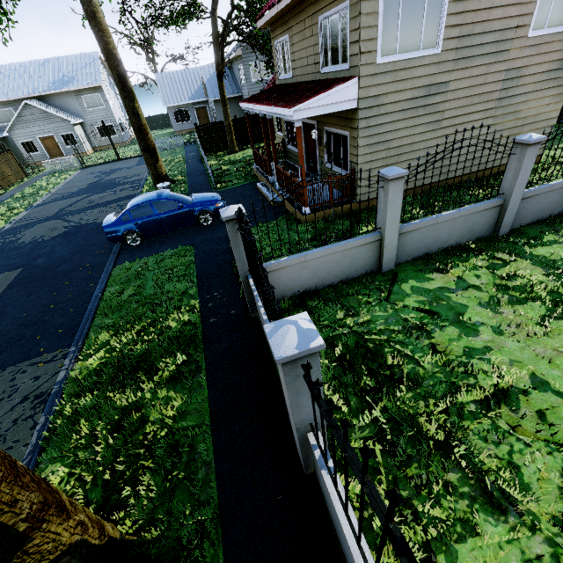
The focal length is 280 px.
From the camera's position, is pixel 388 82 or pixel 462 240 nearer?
pixel 462 240

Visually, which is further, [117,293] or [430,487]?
[117,293]

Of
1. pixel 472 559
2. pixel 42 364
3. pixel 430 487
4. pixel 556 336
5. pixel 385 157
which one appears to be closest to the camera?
pixel 472 559

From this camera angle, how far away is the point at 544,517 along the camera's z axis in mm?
2992

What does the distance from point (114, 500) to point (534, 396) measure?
5958mm

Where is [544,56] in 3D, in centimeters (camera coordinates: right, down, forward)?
(827, -705, 884)

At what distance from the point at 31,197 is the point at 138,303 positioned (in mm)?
19253

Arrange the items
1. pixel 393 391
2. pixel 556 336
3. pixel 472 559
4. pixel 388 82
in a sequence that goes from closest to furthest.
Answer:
1. pixel 472 559
2. pixel 393 391
3. pixel 556 336
4. pixel 388 82

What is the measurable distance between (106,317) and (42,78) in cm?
3969

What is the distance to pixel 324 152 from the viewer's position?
36.1 feet

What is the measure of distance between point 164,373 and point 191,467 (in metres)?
1.83

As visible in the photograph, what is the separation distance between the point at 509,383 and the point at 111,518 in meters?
5.75

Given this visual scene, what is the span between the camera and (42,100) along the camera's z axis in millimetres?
30797

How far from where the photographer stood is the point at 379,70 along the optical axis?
302 inches

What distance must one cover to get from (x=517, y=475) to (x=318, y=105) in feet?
28.0

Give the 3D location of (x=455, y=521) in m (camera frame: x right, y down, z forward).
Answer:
(1.92, 2.65, 3.12)

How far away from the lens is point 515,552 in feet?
9.36

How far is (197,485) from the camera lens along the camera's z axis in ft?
12.6

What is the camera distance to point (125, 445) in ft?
14.5

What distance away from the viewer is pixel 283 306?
6430mm

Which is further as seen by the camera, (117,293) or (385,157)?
(385,157)

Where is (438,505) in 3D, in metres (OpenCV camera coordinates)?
(1.81, 2.58, 3.24)

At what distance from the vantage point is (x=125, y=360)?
5.59 meters
